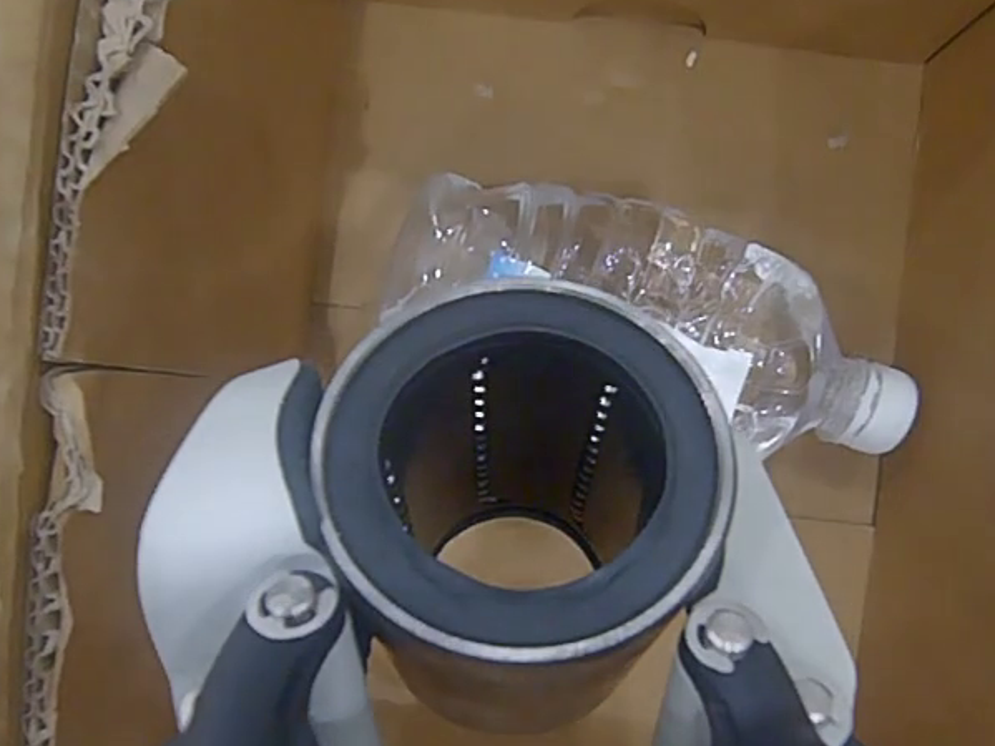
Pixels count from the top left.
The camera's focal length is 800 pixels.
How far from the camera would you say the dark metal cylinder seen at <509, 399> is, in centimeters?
12.2
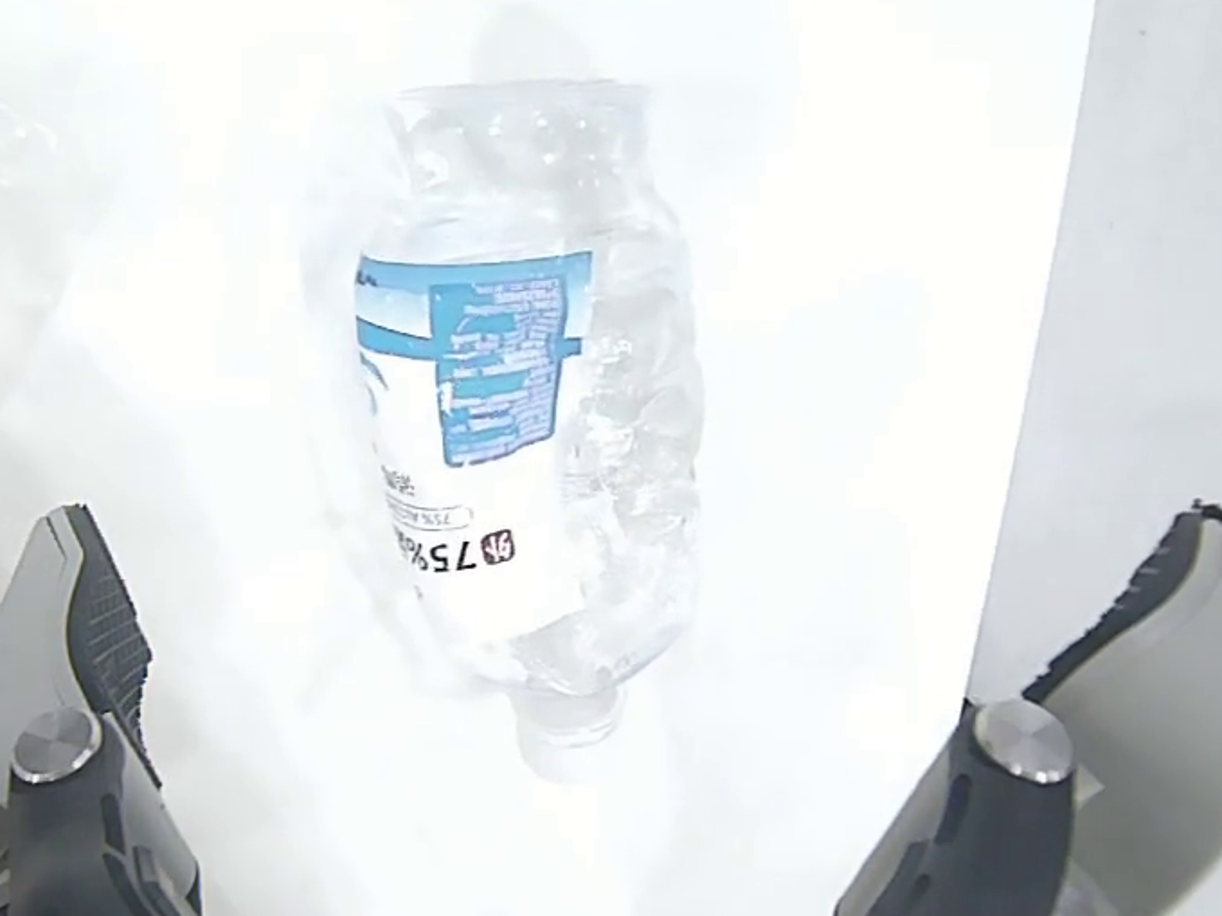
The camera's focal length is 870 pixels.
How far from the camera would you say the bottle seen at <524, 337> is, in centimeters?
17.5
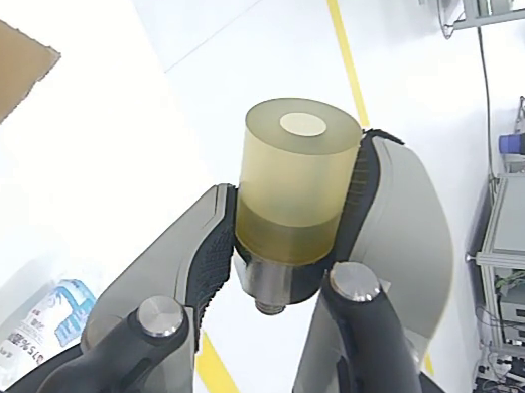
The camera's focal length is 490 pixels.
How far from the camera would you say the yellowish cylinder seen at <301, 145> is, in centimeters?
10.0
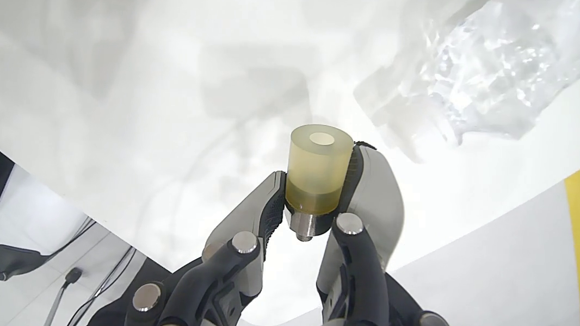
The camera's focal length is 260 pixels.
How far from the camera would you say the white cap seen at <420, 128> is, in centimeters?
12.7
